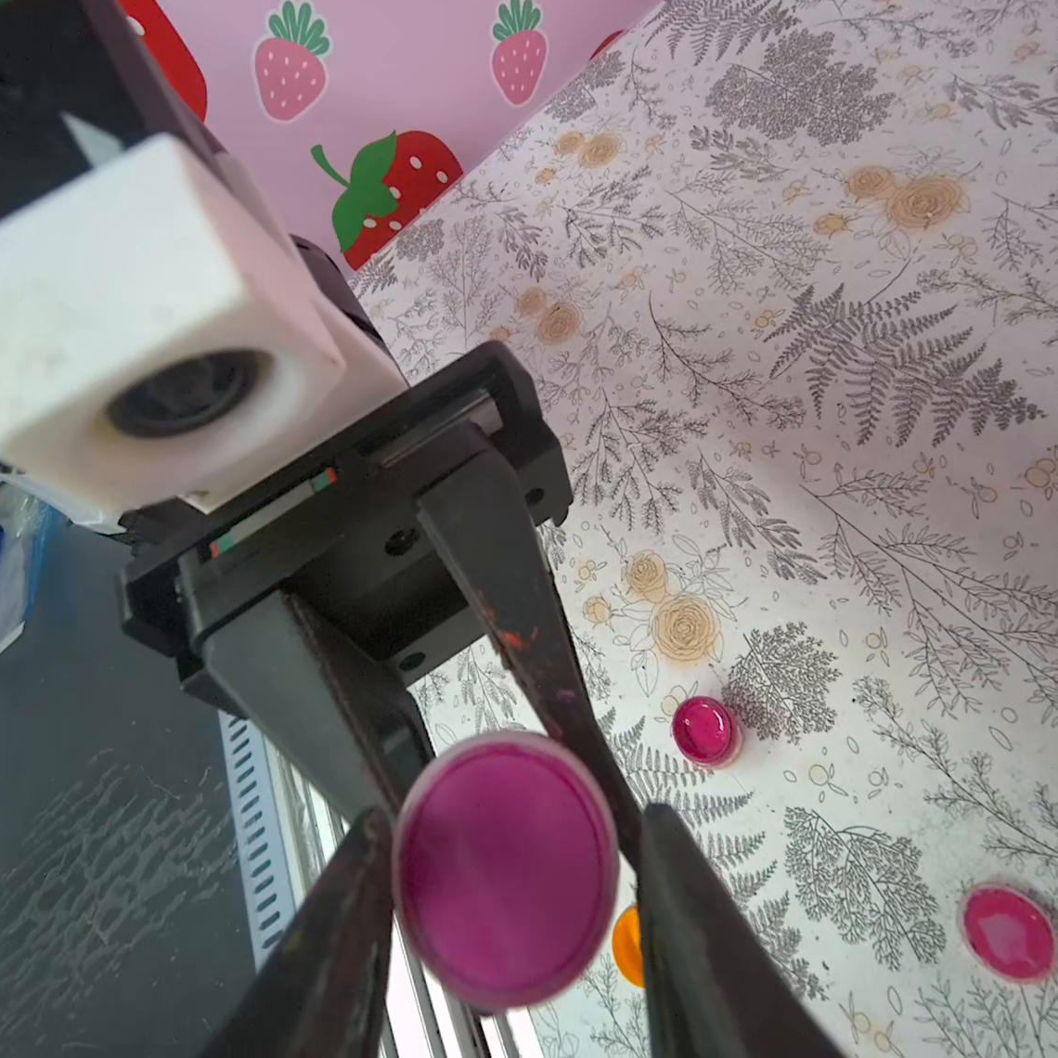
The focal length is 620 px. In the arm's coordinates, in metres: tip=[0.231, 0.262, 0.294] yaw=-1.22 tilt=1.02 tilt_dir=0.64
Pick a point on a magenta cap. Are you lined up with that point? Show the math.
Magenta cap: pixel (507, 863)
Going straight down, the gripper lands at: (515, 847)
Offset right in the image ~ 0.001 m
Offset up in the image ~ -0.003 m
Image right, in the arm's axes = (cos(yaw), sin(yaw)) = (cos(-1.22), sin(-1.22)) = (0.344, -0.939)
Image up, in the arm's axes = (-sin(yaw), cos(yaw)) = (0.939, 0.344)
Move = offset right * image right + offset up * image up = 0.001 * (0.344, -0.939) + (-0.003) * (0.939, 0.344) = (-0.002, -0.002) m
Goal = tip + move = (0.231, 0.262) + (-0.002, -0.002) = (0.229, 0.260) m
Length of the move = sqrt((-0.002)**2 + (-0.002)**2) = 0.003 m
Lined up (within 0.02 m)? 0.003 < 0.02, so yes
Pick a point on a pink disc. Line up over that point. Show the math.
Pink disc: pixel (1008, 929)
Going straight down, the gripper lands at: (515, 847)
Offset right in the image ~ 0.104 m
Offset up in the image ~ -0.027 m
Image right, in the arm's axes = (cos(yaw), sin(yaw)) = (cos(-1.22), sin(-1.22)) = (0.344, -0.939)
Image up, in the arm's axes = (-sin(yaw), cos(yaw)) = (0.939, 0.344)
Move = offset right * image right + offset up * image up = 0.104 * (0.344, -0.939) + (-0.027) * (0.939, 0.344) = (0.010, -0.107) m
Goal = tip + move = (0.231, 0.262) + (0.010, -0.107) = (0.241, 0.155) m
Length of the move = sqrt(0.010**2 + (-0.107)**2) = 0.107 m
Lined up before the move (within 0.02 m)? 0.107 >= 0.02, so no
